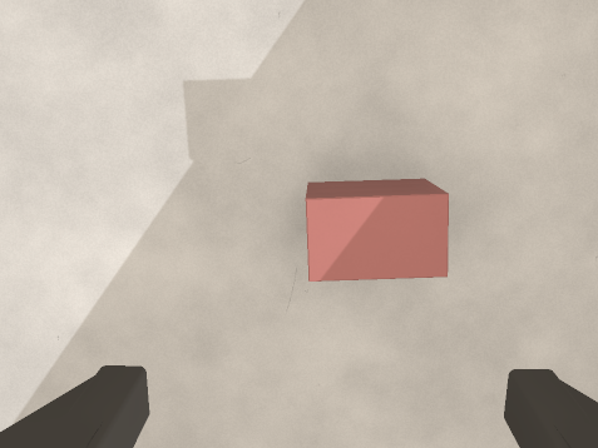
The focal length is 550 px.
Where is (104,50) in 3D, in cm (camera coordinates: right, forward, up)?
(-8.0, 23.0, 7.1)

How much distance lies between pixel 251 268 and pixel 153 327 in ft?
0.174

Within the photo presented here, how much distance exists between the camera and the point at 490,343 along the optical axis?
0.250 meters

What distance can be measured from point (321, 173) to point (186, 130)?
0.060 meters

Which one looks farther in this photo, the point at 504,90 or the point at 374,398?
the point at 374,398

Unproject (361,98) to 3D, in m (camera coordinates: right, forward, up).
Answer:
(0.026, 0.230, 0.053)

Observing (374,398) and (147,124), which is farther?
(374,398)

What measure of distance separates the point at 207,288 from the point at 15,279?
0.280ft

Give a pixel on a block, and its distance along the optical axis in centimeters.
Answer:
(376,229), 19.4 centimeters

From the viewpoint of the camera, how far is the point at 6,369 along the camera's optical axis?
0.854ft

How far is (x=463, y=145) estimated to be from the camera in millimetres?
232

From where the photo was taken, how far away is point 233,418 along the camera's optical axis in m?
0.261

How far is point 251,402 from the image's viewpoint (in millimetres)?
259

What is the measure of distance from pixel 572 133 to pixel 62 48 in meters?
0.217

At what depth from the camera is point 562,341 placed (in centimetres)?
24.8

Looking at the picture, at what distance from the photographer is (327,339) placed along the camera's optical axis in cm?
25.2

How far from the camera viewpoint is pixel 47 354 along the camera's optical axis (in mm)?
258
